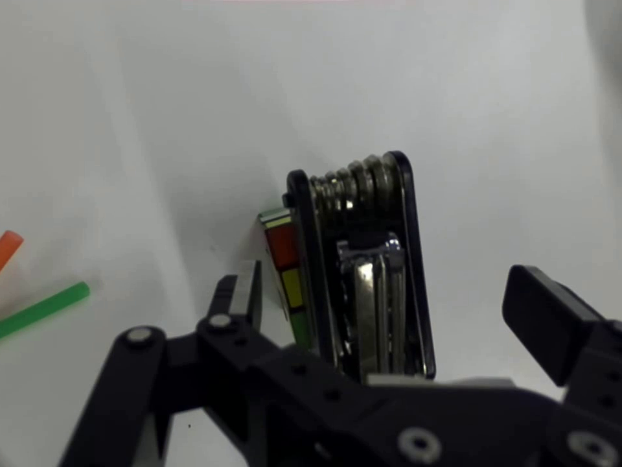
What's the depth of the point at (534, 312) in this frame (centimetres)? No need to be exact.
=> It's about 15 centimetres away.
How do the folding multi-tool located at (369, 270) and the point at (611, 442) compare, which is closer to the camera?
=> the point at (611, 442)
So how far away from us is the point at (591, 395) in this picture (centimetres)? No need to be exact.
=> It's roughly 9 centimetres from the lens.
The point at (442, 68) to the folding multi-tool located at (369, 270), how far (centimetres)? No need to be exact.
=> They're about 14 centimetres apart.
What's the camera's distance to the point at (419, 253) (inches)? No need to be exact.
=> Around 6 inches.
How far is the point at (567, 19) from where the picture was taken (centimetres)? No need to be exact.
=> About 24 centimetres from the camera.
